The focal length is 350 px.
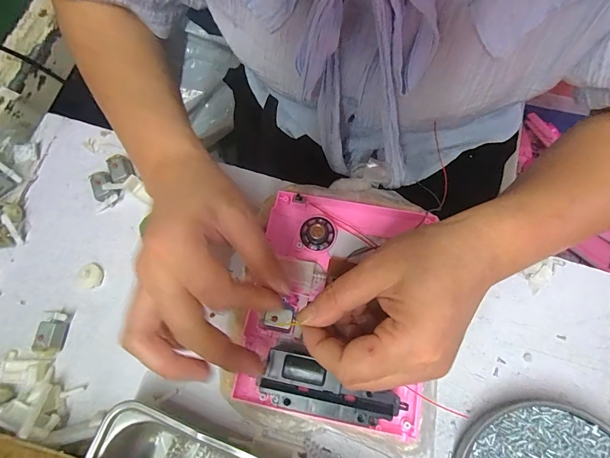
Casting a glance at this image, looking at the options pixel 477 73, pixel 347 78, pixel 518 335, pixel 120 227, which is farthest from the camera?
pixel 120 227

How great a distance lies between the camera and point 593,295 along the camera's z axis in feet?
0.977

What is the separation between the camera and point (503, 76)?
242mm

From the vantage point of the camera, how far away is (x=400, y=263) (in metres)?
0.194

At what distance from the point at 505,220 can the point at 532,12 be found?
0.395 ft

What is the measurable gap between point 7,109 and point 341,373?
431mm

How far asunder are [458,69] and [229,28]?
0.174 m

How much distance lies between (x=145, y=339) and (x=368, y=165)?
208mm

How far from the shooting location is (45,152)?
1.185 feet

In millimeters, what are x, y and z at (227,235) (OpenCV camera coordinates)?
(-47, 4, 211)

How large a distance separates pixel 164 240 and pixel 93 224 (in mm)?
198

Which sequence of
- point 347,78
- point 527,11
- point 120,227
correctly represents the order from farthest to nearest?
point 120,227 > point 347,78 > point 527,11

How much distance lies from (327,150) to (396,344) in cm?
20.4

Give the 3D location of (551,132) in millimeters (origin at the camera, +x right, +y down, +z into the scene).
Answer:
(286, -112, 404)

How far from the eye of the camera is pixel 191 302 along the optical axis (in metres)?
0.192

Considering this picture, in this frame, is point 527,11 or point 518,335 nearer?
point 527,11

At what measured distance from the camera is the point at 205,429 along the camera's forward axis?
0.278m

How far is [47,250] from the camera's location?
330 millimetres

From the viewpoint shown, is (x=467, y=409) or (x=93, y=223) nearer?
(x=467, y=409)

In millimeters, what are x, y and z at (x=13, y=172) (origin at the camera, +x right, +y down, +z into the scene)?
(-290, -56, 346)

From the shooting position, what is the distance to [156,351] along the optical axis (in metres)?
0.201

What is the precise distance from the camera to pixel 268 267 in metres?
0.216

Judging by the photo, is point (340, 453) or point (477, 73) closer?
point (477, 73)
